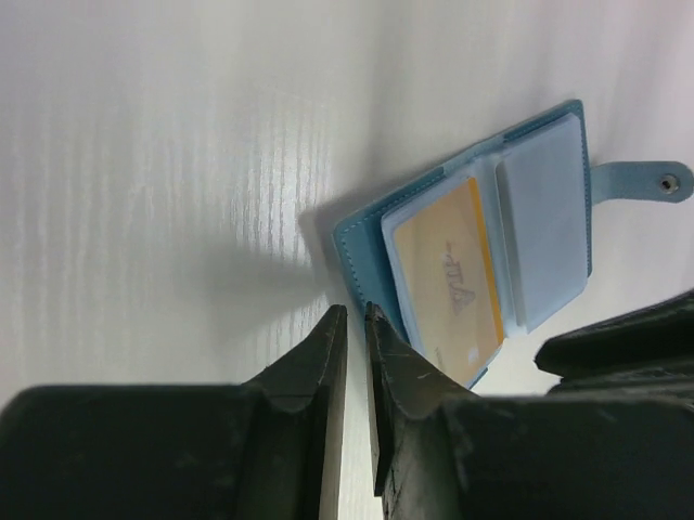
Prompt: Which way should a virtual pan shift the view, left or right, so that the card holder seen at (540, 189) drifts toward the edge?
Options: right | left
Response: left

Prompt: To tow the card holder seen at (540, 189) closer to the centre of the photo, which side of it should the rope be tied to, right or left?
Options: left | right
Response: left

